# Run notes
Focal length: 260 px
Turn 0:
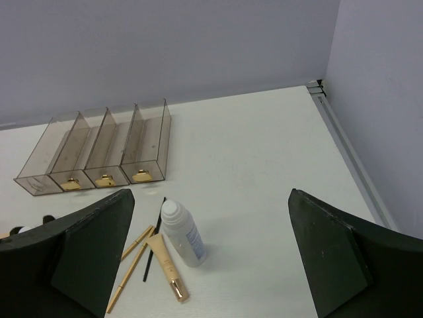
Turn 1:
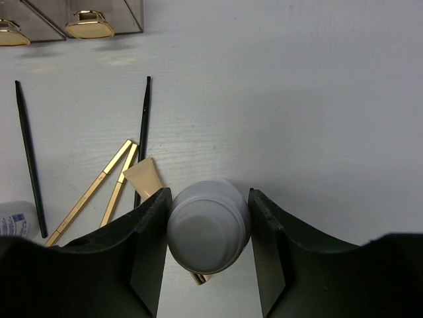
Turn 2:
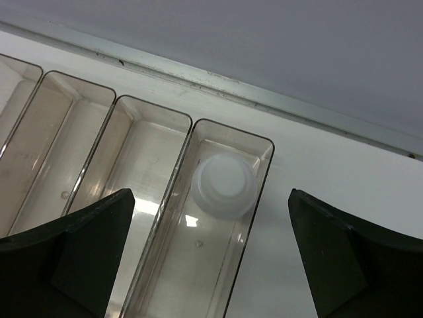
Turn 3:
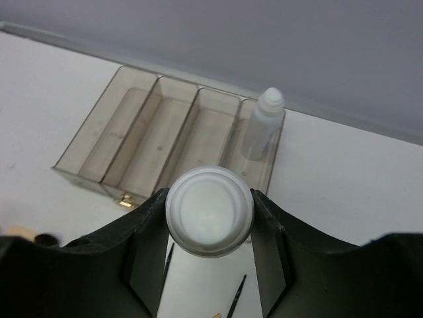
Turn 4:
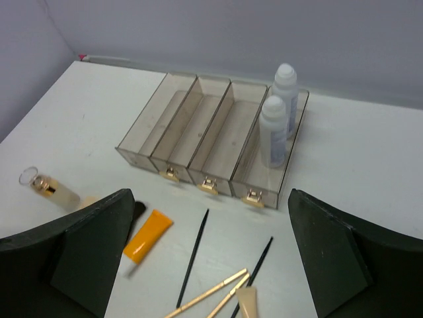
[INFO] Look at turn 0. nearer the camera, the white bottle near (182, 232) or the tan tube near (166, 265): white bottle
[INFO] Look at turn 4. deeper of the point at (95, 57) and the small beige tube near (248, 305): point at (95, 57)
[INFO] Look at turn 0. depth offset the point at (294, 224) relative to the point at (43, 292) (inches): 2.6
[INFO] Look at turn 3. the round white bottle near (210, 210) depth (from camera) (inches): 4.2
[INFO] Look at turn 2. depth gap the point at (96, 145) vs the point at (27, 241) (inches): 6.6
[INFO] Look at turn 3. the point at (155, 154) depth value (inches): 18.6
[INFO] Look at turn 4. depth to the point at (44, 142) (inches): 25.3
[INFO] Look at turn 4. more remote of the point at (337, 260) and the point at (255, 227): point at (255, 227)
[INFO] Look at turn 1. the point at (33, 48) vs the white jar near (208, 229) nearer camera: white jar near (208, 229)
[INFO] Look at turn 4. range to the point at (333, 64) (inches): 20.9
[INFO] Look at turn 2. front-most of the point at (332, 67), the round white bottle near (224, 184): round white bottle near (224, 184)
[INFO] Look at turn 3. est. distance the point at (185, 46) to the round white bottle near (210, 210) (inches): 19.2
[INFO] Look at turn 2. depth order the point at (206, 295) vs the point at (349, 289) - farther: point at (206, 295)
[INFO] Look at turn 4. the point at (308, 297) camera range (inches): 14.3
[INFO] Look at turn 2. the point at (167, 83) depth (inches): 12.7
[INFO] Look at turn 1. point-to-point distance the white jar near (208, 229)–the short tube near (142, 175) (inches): 6.2
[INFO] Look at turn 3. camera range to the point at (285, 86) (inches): 21.2
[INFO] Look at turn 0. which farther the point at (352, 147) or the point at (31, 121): point at (31, 121)
